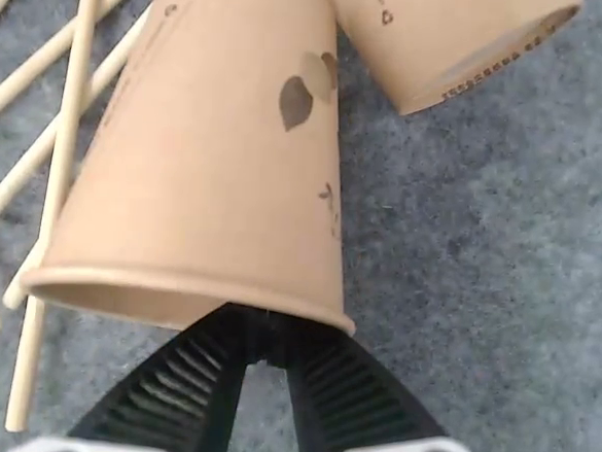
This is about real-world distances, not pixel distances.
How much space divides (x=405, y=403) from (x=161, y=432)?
4.5 cm

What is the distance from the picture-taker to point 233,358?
0.338 feet

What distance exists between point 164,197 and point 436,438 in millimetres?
66

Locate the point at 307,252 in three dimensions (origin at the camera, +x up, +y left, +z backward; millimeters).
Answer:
(-6, -1, -96)

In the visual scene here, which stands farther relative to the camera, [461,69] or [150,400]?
[461,69]

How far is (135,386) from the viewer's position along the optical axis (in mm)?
90

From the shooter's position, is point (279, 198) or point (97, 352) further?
point (97, 352)

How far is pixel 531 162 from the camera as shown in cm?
15.8

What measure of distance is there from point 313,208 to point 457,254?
0.072 m

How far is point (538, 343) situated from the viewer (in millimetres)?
147

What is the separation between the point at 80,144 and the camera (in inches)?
6.31

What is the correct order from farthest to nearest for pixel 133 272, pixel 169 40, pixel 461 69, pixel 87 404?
pixel 87 404 → pixel 461 69 → pixel 169 40 → pixel 133 272

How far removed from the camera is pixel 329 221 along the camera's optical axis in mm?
106

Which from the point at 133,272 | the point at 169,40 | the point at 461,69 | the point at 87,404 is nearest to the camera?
the point at 133,272

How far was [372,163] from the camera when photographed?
0.158m

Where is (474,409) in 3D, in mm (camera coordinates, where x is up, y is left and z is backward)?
(-57, -54, -144)

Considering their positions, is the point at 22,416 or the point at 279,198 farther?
the point at 22,416

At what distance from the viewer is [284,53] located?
105 millimetres

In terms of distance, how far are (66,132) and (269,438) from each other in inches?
4.53

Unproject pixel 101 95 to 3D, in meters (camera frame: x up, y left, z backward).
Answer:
(0.046, 0.070, -0.163)

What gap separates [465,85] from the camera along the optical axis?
6.05 inches

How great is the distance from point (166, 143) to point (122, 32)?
0.098 meters
